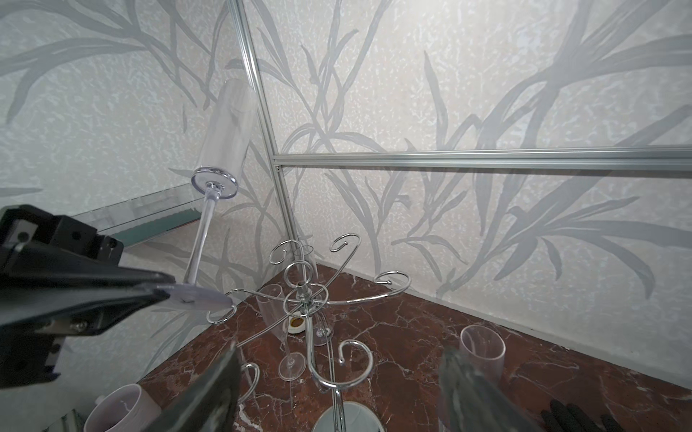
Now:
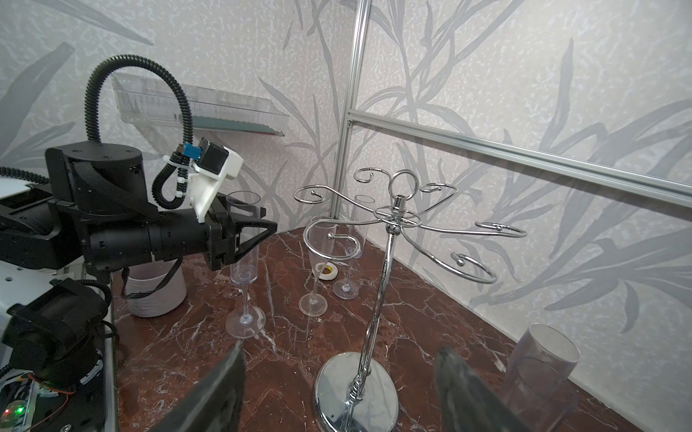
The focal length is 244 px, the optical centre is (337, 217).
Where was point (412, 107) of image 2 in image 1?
[325, 138]
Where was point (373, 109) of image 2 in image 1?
[294, 149]
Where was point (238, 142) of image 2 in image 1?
[171, 235]
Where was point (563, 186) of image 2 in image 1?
[467, 173]
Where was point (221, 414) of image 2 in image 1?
on the gripper
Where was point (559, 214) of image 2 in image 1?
[473, 197]
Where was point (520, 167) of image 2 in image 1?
[429, 168]
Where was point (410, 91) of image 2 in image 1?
[318, 126]
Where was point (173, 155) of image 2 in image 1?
moved
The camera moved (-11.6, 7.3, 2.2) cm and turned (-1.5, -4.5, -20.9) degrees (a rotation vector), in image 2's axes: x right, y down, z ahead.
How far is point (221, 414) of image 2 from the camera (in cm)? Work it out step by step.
Match in image 1: it moves with the camera, so can't triangulate
Depth by eye ≈ 7.6 cm
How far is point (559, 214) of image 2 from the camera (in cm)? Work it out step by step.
Match in image 1: (473, 197)
Lens distortion: small
Corrected for the turn = (473, 197) rotated by (1.5, 4.5, 20.9) degrees = (498, 245)
Parallax in x = 498 - 559 = -61 px
Pixels from centre = 498 - 337 = 161 px
Depth = (focal length × move right - pixels from centre × move ahead) / parallax = (244 × (-11.6) - 161 × 2.2) / (-61) = (-2830.4 - 354.2) / (-61) = -3184.6 / (-61) = 52.2 cm
